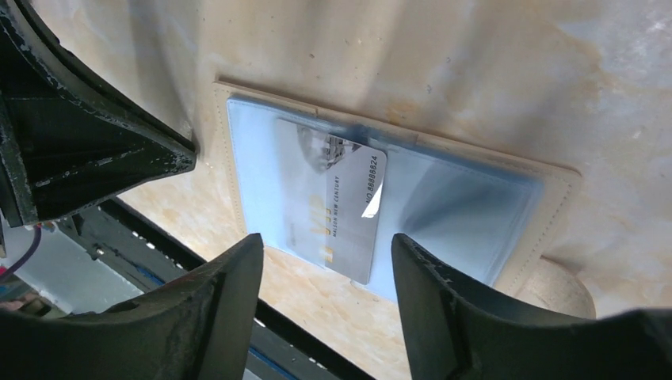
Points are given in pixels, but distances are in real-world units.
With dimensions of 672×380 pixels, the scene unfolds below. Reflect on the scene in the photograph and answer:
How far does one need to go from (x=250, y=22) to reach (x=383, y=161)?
0.259ft

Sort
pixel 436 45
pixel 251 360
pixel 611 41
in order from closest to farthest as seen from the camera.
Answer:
1. pixel 611 41
2. pixel 436 45
3. pixel 251 360

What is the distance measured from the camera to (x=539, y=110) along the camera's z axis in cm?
11.0

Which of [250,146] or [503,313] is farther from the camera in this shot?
[250,146]

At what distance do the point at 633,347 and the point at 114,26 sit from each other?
0.229 metres

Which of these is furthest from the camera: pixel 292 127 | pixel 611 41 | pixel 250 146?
pixel 250 146

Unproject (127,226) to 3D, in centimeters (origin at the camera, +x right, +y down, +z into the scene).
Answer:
(-19.8, 3.2, 32.3)

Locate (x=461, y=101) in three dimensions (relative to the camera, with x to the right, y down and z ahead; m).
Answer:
(0.044, -0.032, 0.120)

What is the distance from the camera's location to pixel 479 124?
12.2 cm

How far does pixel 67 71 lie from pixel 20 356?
0.131 metres

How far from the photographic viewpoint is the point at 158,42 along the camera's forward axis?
0.556ft

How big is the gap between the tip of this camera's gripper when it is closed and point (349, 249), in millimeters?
43

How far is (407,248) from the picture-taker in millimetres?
122

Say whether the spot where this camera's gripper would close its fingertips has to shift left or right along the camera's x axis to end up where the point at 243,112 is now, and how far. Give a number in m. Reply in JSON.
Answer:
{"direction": "left", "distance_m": 0.041}

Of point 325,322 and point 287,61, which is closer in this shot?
point 287,61

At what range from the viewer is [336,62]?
0.436 ft

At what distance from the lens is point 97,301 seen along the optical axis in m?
0.531

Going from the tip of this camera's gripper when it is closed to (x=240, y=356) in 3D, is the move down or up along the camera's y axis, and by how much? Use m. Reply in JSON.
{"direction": "down", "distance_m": 0.033}

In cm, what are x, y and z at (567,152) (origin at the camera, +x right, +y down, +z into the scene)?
(7.7, -1.3, 11.4)

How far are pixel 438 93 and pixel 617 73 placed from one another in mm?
50

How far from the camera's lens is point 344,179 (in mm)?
162

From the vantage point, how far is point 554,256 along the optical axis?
0.452ft

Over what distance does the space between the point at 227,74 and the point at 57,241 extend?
17.51 inches

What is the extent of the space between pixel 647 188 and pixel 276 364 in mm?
335

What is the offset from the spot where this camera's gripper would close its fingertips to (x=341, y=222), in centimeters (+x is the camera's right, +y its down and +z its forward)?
(0.6, -0.5, 3.1)

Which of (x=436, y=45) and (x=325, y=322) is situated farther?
(x=325, y=322)

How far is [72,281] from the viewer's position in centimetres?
53.8
